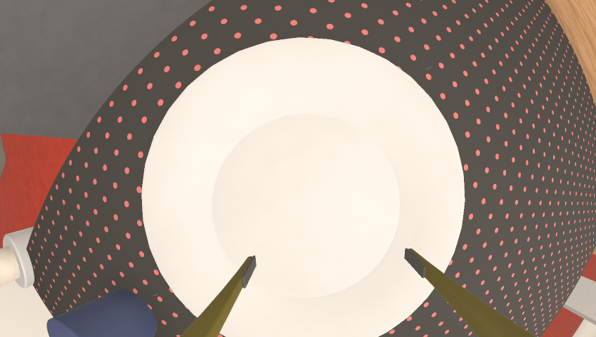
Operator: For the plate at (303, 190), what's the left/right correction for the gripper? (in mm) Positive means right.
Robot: -15
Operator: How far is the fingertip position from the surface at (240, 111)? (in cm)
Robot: 11.7
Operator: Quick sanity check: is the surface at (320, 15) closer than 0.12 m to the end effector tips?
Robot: no
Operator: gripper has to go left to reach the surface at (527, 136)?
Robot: no
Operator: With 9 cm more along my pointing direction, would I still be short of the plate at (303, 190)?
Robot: no
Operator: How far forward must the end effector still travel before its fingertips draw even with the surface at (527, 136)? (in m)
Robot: 0.086
